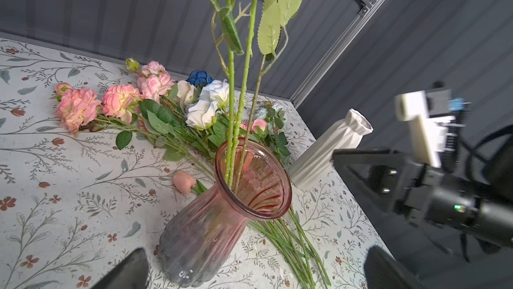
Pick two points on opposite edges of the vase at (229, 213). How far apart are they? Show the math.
Physical span ~ 21.6 cm
Opposite edges: (180, 285), (271, 152)
Span in the image = sqrt((271 - 180)**2 + (285 - 152)**2) = 161 px
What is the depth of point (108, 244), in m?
0.31
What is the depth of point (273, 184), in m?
0.27
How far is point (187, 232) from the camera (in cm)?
27.7
